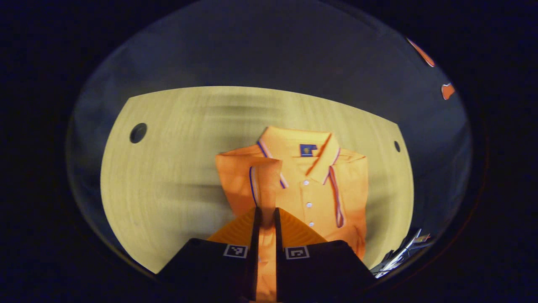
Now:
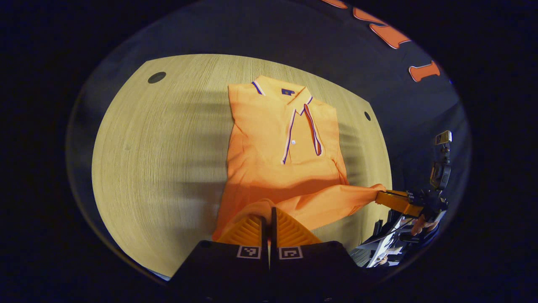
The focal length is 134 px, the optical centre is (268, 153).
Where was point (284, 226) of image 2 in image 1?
on the gripper
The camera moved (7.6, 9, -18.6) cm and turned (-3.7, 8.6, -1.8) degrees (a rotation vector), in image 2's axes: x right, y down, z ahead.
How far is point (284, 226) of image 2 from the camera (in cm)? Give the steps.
Same point in image 1: it moves with the camera, so can't triangulate
Depth by eye ≈ 10.5 cm
